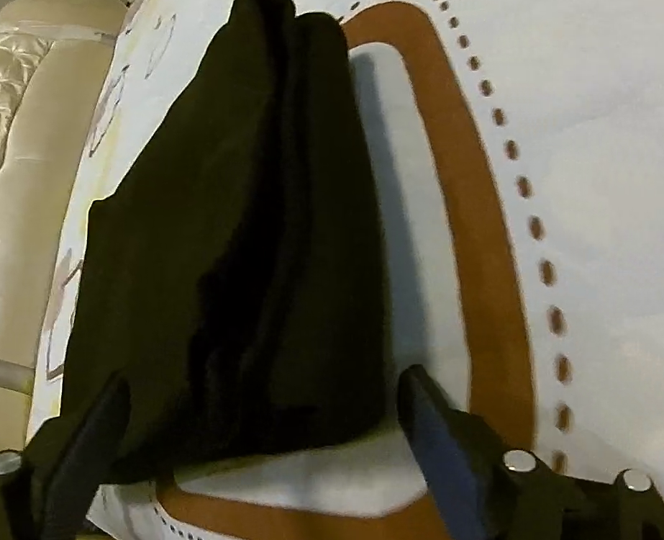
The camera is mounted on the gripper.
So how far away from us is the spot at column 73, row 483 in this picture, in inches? 2.7
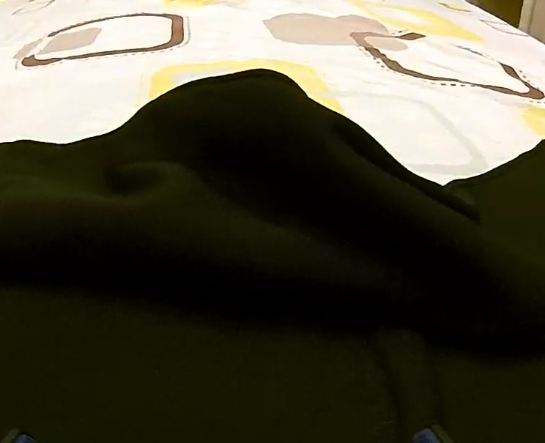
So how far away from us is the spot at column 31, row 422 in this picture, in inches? 5.2
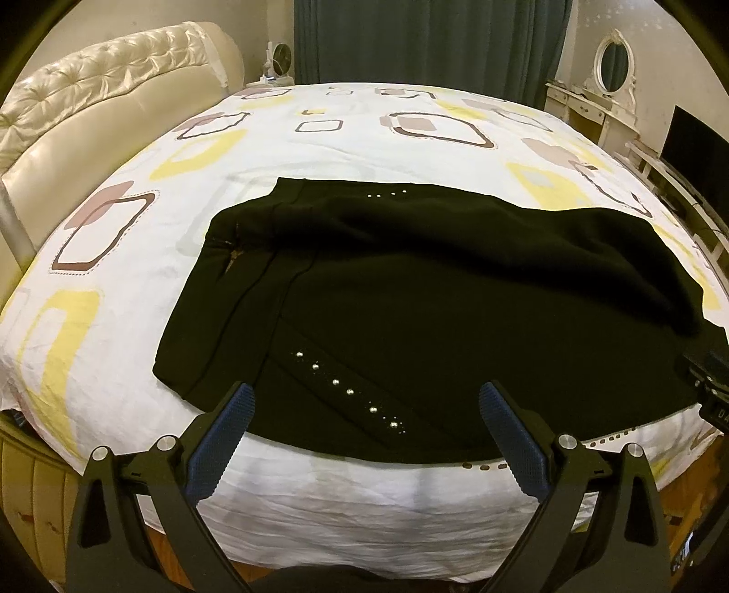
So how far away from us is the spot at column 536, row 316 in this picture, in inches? 7.9
